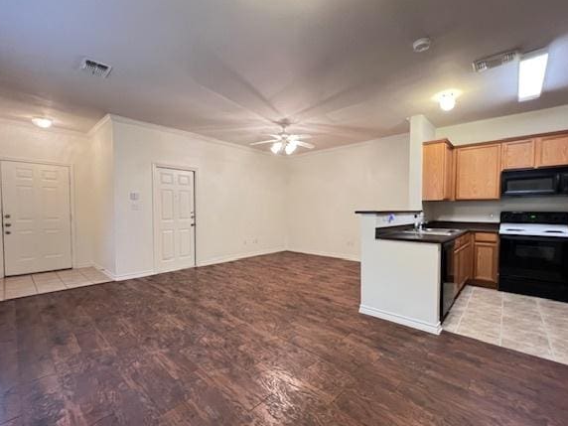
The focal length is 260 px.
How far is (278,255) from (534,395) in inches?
215

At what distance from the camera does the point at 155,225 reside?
5027 mm

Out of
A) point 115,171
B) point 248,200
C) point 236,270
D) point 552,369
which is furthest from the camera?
point 248,200

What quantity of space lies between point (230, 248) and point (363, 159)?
377cm

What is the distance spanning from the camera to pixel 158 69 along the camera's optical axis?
9.66 ft

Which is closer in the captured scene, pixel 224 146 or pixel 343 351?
pixel 343 351

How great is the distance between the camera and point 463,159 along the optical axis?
450 centimetres

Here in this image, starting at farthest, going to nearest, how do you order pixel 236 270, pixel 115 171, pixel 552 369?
pixel 236 270 → pixel 115 171 → pixel 552 369

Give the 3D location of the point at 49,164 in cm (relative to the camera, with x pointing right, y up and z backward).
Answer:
(-458, 94, -522)

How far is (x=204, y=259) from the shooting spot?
229 inches

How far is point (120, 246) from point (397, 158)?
5.57 metres

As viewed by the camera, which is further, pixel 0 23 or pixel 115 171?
pixel 115 171

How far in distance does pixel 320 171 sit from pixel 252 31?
15.9 ft

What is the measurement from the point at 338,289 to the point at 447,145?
2884 millimetres

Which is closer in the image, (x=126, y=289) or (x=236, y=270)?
(x=126, y=289)

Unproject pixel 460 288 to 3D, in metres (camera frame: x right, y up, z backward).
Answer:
(2.52, -1.08, -3.72)

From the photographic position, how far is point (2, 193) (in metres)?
4.79

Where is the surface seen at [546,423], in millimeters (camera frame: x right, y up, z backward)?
(1584, -1271, -1548)

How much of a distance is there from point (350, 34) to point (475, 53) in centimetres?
132

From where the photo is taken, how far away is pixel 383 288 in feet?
10.0

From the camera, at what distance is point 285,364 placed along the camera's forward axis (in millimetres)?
2150

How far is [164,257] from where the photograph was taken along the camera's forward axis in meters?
5.16

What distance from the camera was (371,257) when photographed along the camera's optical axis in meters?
3.18
